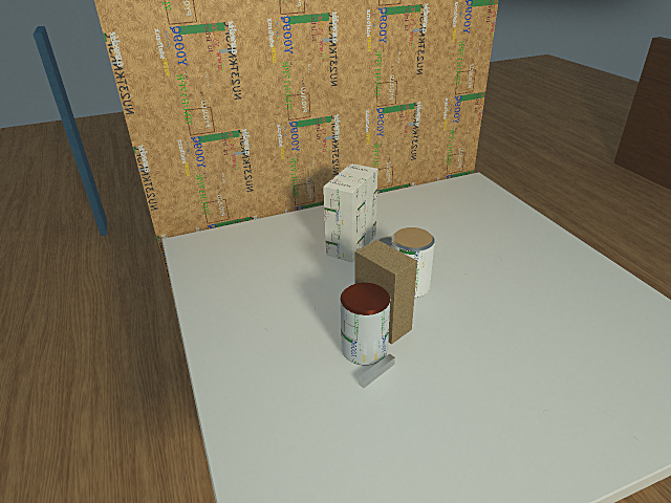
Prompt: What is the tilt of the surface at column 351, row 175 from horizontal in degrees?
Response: approx. 0 degrees

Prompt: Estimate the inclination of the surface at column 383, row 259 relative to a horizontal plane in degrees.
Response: approx. 1 degree

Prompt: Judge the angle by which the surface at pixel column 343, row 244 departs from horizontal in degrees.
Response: approx. 90 degrees

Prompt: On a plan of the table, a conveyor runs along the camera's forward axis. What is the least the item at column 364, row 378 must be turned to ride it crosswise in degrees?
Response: approx. 43 degrees

